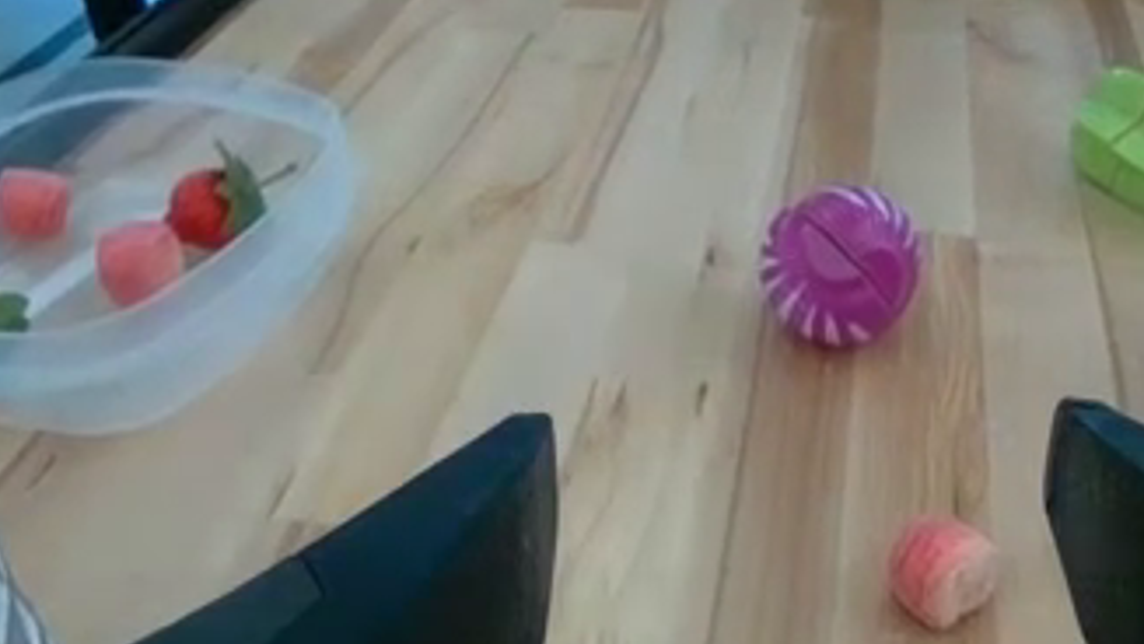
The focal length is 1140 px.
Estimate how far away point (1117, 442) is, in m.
0.094
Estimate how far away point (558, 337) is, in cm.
40.7
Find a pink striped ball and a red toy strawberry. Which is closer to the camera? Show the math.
Pink striped ball: at (841, 253), depth ≈ 37.8 cm
Red toy strawberry: at (218, 201), depth ≈ 42.5 cm
Comparison: 37.8 < 42.5
Closer to the camera: pink striped ball
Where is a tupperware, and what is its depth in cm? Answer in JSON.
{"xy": [117, 124], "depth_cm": 47.8}
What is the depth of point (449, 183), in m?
0.487
